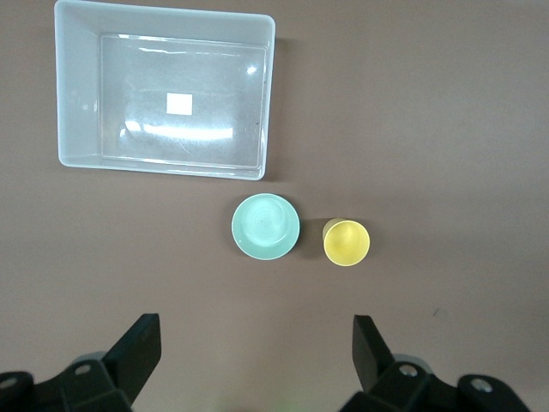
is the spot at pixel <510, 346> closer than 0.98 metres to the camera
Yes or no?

Yes.

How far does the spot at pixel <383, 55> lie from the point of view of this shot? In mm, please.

582 millimetres.

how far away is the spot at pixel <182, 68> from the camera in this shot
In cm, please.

58.0 centimetres.

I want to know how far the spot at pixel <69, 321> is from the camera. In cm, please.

65.7 centimetres.

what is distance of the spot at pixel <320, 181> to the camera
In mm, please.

617 millimetres.

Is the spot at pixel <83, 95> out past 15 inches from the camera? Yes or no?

Yes.

